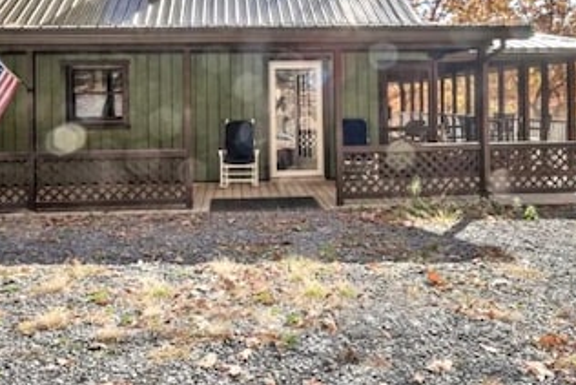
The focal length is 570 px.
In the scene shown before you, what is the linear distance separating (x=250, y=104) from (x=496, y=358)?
770 centimetres

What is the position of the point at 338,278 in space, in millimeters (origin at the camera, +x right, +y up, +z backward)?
(421, -711, -4929)

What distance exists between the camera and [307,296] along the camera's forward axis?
4436 mm

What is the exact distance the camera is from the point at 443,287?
15.5 ft

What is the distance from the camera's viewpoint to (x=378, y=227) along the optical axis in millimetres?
6943

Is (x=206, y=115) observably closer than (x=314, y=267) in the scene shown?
No

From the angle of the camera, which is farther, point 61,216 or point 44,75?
point 44,75

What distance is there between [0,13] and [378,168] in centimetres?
712

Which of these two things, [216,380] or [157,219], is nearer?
[216,380]

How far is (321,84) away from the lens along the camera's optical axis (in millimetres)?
10620

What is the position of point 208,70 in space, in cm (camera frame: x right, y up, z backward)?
(-146, 226, -1031)

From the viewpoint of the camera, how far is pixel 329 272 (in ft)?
16.7

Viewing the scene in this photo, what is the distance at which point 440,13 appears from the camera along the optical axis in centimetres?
2053

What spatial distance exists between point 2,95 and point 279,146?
5.17 meters

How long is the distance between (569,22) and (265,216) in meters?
16.3

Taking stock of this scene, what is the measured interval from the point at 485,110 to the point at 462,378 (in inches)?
239

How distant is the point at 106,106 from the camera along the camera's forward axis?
398 inches

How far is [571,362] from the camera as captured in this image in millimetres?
3370

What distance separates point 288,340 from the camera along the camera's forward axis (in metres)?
3.63

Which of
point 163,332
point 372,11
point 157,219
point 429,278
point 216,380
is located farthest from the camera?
point 372,11

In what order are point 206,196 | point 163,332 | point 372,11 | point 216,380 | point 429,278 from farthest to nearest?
point 372,11 > point 206,196 > point 429,278 > point 163,332 > point 216,380

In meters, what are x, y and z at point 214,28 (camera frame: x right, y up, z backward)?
(-0.99, 2.21, -7.46)

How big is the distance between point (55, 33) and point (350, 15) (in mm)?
5539
